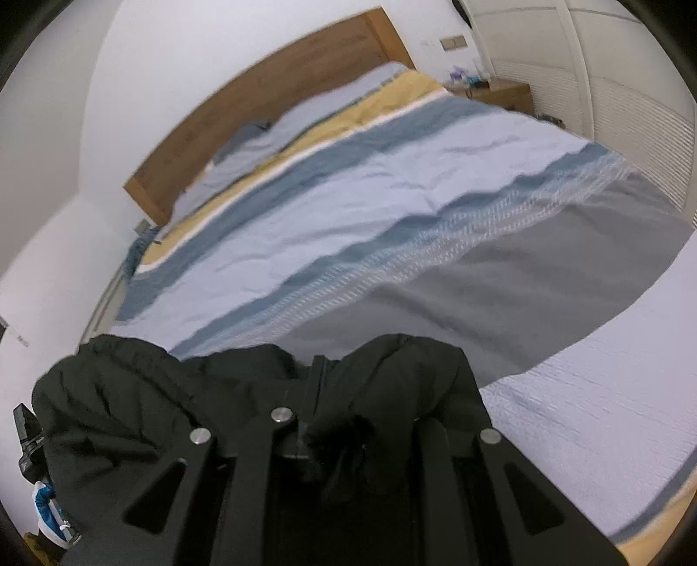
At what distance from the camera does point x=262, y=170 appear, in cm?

100.2 centimetres

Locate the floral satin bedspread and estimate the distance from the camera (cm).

No floral satin bedspread in view

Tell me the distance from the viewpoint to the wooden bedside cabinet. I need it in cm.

81.8 centimetres

